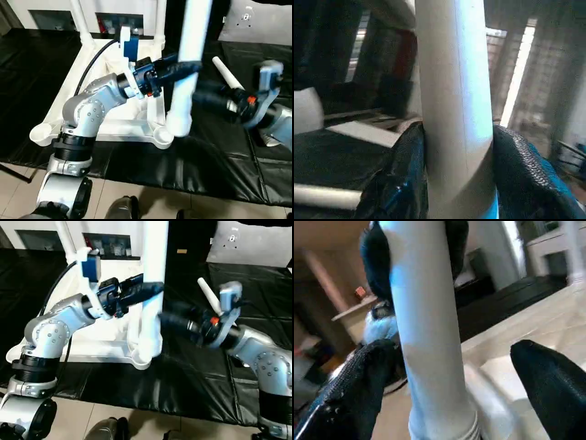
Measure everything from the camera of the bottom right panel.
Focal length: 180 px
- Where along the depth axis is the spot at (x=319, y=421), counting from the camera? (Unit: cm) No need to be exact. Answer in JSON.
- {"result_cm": 5}
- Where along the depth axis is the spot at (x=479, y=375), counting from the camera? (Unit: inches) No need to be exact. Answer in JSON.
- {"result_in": 14}
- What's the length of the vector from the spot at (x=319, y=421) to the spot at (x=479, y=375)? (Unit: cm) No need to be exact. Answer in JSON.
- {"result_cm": 33}
